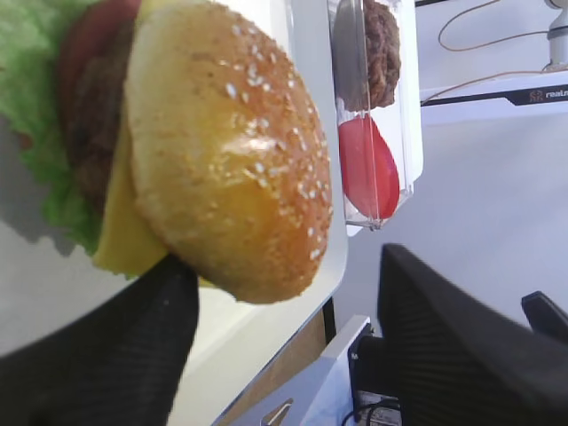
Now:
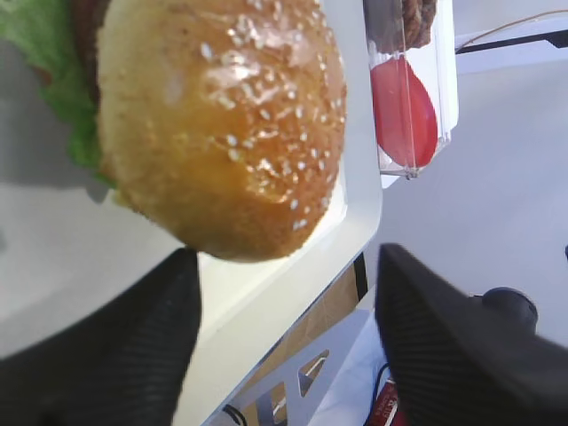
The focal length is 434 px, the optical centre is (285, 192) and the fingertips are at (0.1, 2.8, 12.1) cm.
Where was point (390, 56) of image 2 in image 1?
[356, 114]
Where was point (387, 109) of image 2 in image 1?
[353, 163]
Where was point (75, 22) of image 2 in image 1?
[59, 91]
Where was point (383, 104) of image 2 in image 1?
[350, 159]
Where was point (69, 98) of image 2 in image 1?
[49, 159]
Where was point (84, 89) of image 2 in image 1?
[62, 150]
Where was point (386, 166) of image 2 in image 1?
[352, 216]
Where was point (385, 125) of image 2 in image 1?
[351, 178]
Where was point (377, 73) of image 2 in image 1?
[344, 130]
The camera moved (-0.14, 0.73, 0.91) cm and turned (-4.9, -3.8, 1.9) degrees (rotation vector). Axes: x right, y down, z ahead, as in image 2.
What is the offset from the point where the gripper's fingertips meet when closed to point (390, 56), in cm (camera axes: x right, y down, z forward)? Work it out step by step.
Same point in image 1: (356, 114)
Lens distortion: small, but the parallax is too slight for a reliable depth
Depth ≈ 29.3 cm
Right of the camera = (x - centre x) * depth / focal length = (390 - 285) * 29.3 / 434 = 7.1 cm
Down from the camera = (y - centre y) * depth / focal length = (56 - 192) * 29.3 / 434 = -9.2 cm
From the fingertips = (right, down, depth) - fingertips = (7.1, -9.2, 29.3) - (0.1, 2.8, 12.1) = (7.0, -12.0, 17.2) cm
Between the fingers? no
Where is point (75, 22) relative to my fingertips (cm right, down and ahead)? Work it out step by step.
Same point in image 1: (59, 91)
Lens distortion: small
Without the rotation = (59, 91) rotated by (4.9, 3.8, -1.9) degrees = (86, 62)
Shift in y = 62 - 22 = 40 px
Pixels from centre = 62 - 192 = -130 px
Depth = (focal length * move down - pixels from centre * move ahead) / shift = (434 * 0.73 - (-130) * 0.91) / 40 = (316.82 - (-118.3)) / 40 = 435.12 / 40 = 10.9 cm
Right of the camera = (x - centre x) * depth / focal length = (75 - 285) * 10.9 / 434 = -5.3 cm
Down from the camera = (y - centre y) * depth / focal length = (22 - 192) * 10.9 / 434 = -4.3 cm
From the fingertips = (right, down, depth) - fingertips = (-5.3, -4.3, 10.9) - (0.1, 2.8, 12.1) = (-5.4, -7.1, -1.2) cm
Between the fingers? no
